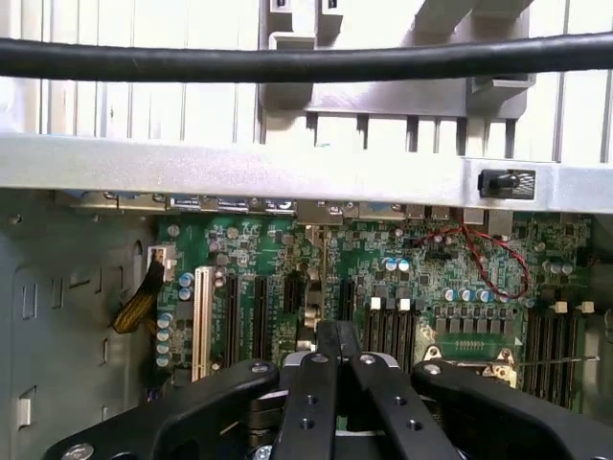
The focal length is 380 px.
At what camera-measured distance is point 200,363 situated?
26.0cm

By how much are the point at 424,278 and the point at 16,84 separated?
1.100 ft

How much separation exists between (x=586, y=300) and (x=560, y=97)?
16.2cm

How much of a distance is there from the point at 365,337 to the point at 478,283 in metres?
0.094

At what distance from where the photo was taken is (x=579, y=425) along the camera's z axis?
79mm

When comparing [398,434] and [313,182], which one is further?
[313,182]

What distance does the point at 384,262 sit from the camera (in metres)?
0.275

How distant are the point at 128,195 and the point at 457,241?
0.224 meters

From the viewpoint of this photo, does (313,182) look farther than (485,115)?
No

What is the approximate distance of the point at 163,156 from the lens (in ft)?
0.383

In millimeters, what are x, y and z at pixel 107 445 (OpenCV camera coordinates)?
(-39, 41, 73)

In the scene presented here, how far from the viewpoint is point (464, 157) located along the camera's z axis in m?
0.125

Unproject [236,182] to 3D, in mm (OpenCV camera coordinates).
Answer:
(-22, -16, 118)

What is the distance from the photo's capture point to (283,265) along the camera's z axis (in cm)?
27.4

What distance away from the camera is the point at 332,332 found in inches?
5.64

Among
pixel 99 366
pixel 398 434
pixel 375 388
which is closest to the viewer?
pixel 398 434

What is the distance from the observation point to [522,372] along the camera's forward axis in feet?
0.938
